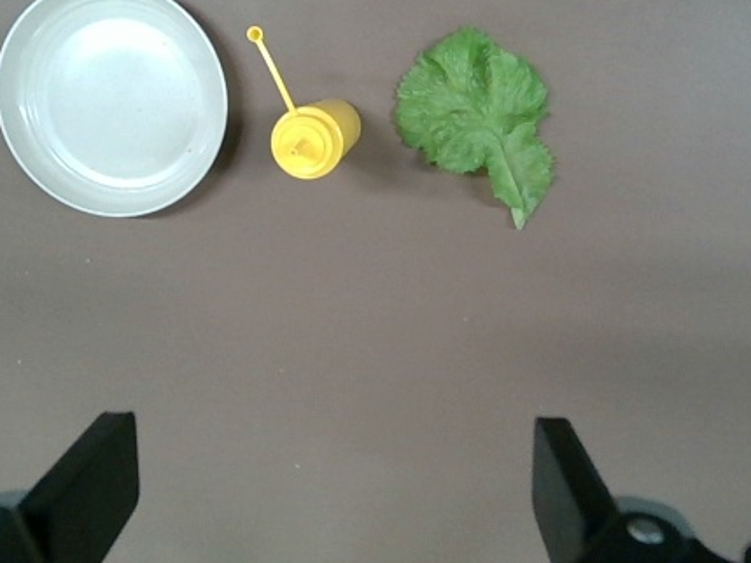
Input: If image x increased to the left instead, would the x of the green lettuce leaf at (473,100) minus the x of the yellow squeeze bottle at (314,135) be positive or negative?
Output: Negative.
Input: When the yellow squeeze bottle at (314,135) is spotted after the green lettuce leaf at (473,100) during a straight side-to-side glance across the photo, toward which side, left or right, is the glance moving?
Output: Left.
